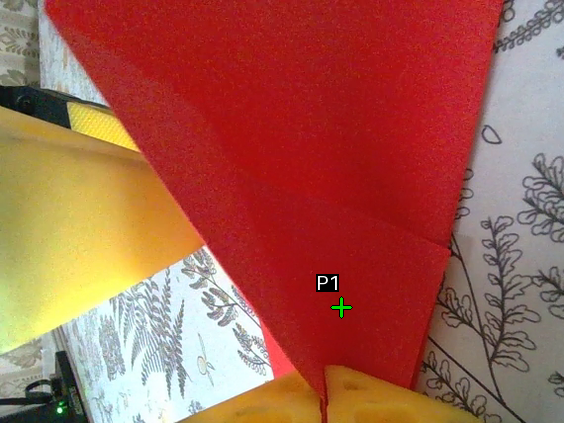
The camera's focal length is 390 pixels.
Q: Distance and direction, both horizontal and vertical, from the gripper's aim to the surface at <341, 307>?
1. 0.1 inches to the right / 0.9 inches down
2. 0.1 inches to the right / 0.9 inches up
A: 2
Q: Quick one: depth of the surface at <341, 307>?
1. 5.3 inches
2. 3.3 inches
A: 2
